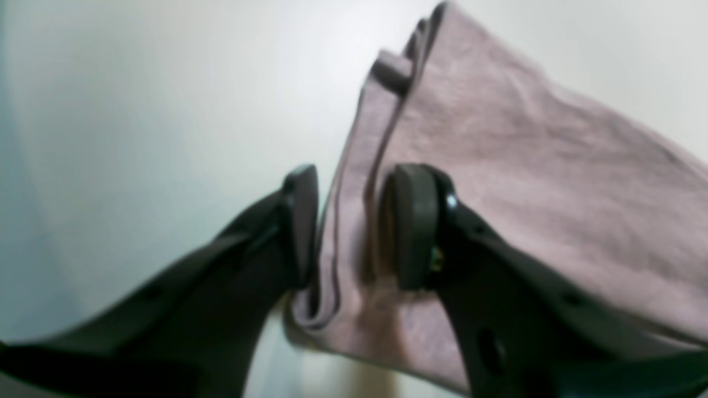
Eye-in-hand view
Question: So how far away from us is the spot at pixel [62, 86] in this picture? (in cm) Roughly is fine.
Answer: 11 centimeters

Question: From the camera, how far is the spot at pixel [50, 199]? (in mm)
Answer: 108 millimeters

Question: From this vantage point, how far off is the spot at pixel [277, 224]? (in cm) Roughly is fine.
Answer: 9 centimeters

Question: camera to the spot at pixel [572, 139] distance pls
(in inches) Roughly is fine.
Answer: 6 inches

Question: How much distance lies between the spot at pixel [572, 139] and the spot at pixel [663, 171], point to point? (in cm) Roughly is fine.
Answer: 6 centimeters

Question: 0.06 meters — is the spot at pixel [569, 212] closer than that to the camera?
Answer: No

